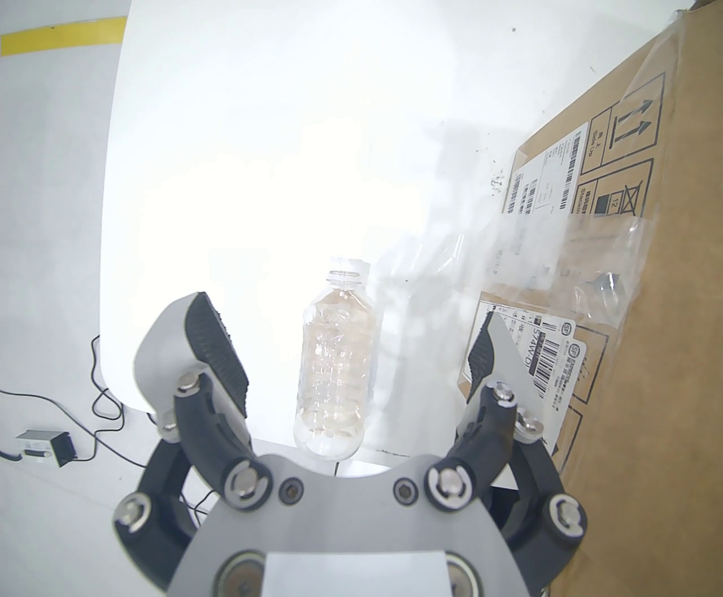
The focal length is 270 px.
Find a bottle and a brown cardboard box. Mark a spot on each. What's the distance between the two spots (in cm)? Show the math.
Bottle: pixel (340, 324), depth: about 25.8 cm
Brown cardboard box: pixel (626, 185), depth: about 11.2 cm
Gap across the image: about 15.3 cm
Depth gap = 25.8 - 11.2 = 14.6 cm
Total distance = sqrt(gap across the image^2 + depth gap^2) = sqrt(15.3^2 + 14.6^2) = 21.1 cm
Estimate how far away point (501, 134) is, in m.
0.241
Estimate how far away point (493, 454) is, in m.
0.070
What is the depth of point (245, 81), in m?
0.247
